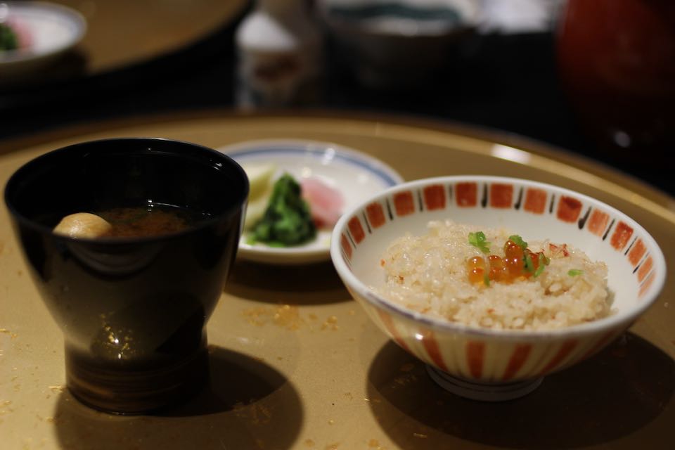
From where the picture was taken, the bowl foot ring near <483, 387> is about 39 cm away.
From the camera's viewpoint, the closer of the black lacquer cup near <131, 277> and the point at <559, 219> is the black lacquer cup near <131, 277>.
The estimated distance from the small white plate near <320, 166> to the bowl foot ring near <483, 387> is 20 cm.
Going straight from the black lacquer cup near <131, 277> to the green herb garnish near <285, 217> covers 16 cm.
